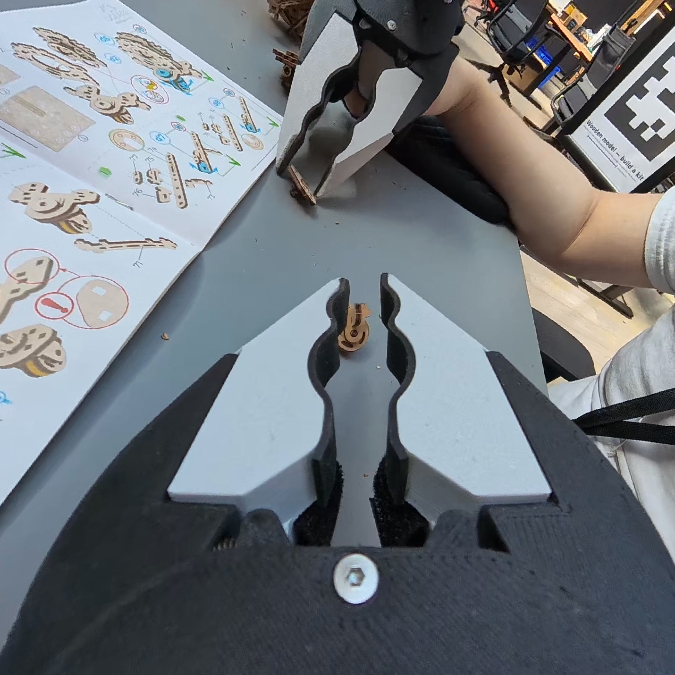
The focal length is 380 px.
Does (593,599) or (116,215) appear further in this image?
(116,215)

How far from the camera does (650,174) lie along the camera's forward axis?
0.683m

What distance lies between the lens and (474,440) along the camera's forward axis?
2.85 inches

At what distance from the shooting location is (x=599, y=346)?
208.2 centimetres

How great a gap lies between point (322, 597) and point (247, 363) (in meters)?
0.055

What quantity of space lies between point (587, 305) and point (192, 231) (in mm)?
2688

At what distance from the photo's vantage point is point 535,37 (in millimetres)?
3175

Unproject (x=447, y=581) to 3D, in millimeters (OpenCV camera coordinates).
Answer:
(15, 32, 51)

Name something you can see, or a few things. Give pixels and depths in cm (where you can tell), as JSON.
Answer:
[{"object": "instruction booklet", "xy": [37, 204], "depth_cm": 15.4}, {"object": "small wooden subassembly", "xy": [354, 329]}, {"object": "desk", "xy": [257, 253], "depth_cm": 21.2}]

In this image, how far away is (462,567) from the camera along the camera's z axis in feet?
0.171

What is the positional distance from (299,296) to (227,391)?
0.129m

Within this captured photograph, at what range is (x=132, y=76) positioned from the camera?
0.223m

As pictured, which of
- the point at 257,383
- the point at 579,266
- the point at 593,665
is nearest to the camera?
the point at 593,665

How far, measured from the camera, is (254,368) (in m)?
0.094

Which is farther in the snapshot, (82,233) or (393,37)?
(393,37)

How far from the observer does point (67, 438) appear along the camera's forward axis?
0.447ft

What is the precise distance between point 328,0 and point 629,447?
410 millimetres

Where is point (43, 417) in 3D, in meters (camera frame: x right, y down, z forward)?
(-0.092, 0.024, 0.130)
